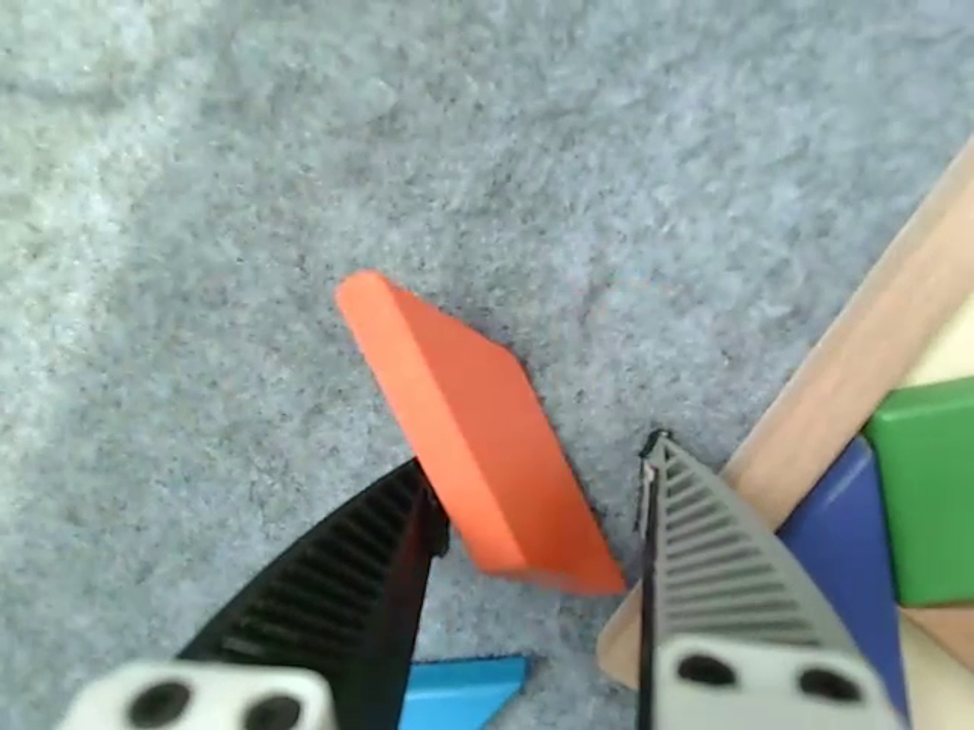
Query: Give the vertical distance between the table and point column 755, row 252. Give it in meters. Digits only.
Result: 0.000
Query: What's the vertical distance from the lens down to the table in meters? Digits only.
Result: 0.113
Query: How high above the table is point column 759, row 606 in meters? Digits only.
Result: 0.039
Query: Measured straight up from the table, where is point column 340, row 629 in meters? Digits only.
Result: 0.044
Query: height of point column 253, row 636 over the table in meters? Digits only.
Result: 0.049
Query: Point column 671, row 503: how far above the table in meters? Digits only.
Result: 0.019
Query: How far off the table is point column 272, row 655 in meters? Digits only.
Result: 0.051
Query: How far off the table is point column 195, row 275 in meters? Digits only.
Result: 0.000
